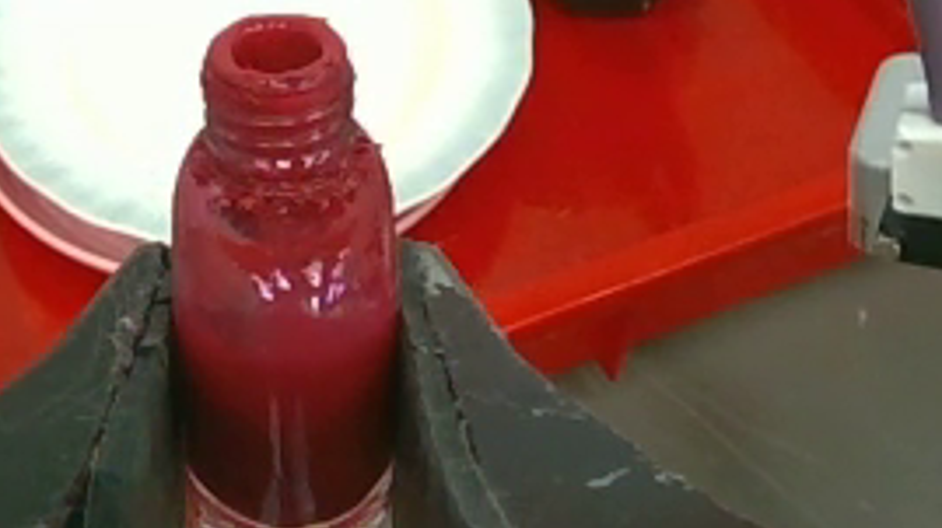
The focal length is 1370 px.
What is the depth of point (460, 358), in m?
0.110
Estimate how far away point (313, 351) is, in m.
0.113
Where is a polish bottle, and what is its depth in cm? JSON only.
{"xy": [281, 222], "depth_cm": 11.2}
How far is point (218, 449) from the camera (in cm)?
12.1
